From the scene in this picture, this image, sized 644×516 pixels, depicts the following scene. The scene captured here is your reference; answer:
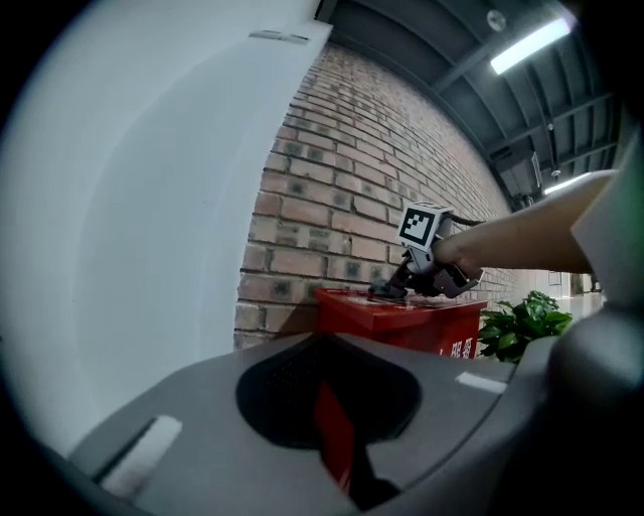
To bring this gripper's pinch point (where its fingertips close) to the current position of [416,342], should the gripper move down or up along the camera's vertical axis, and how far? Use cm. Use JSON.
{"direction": "down", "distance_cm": 4.9}

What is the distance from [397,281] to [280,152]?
41.5 centimetres

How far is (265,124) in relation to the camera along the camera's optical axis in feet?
0.770

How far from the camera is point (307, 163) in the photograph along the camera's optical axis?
36.0 cm

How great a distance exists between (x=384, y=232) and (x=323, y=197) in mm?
199

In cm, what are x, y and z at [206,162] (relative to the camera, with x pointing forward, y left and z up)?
(12.7, 12.6, 10.5)

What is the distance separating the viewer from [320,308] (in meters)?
0.305

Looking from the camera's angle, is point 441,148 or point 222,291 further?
point 441,148

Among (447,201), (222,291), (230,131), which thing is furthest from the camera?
(447,201)

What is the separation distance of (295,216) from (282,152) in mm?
184

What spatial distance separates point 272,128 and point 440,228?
0.412m

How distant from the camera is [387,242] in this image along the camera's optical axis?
411 millimetres

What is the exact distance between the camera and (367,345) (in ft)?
0.276

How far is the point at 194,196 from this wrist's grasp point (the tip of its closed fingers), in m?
0.181

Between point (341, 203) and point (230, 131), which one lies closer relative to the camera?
point (230, 131)

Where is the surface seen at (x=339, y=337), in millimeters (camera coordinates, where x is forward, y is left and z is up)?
(100, -13, -56)

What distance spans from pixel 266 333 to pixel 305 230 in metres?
0.235

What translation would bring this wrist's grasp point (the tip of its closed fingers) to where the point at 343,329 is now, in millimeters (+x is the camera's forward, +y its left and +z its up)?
(88, -23, -45)

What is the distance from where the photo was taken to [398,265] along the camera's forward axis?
41.4cm

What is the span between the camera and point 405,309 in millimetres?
152

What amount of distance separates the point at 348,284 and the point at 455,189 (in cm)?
87.6

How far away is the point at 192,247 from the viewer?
0.127m

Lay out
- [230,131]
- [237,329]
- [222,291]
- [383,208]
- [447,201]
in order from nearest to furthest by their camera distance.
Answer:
[230,131] → [222,291] → [237,329] → [383,208] → [447,201]

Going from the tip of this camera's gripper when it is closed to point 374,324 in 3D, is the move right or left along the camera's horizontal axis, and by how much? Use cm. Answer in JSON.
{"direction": "right", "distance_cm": 3.9}

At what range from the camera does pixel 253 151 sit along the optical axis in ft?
0.730

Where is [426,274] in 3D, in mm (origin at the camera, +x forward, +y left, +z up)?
(216, -169, -27)

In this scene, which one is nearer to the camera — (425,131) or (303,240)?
(303,240)
